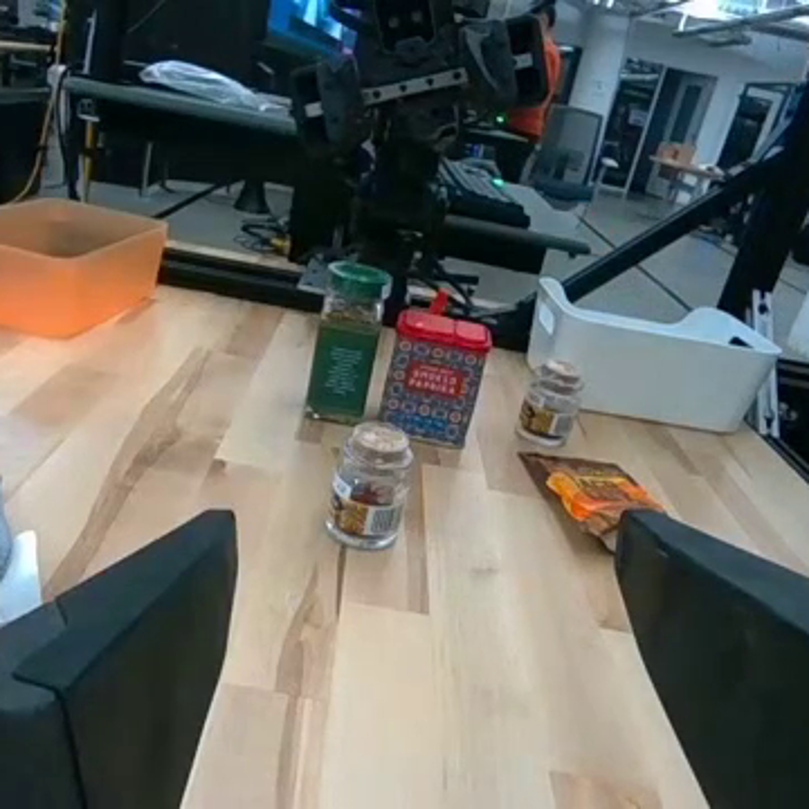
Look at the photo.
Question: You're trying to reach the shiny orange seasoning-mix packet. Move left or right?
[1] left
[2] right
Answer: [2] right

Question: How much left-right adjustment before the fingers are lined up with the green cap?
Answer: 14 mm to the left

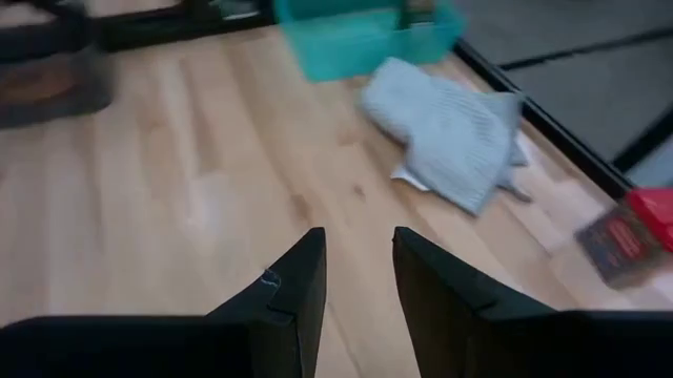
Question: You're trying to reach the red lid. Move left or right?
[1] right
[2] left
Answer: [1] right

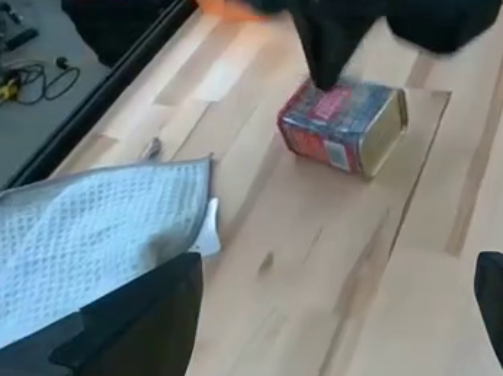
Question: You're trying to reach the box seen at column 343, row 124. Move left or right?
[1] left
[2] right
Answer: [2] right

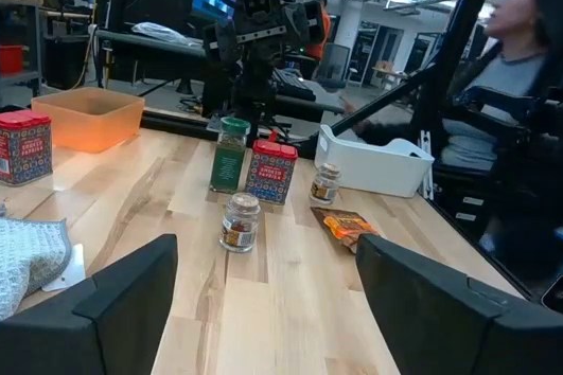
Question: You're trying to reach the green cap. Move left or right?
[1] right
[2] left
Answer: [2] left

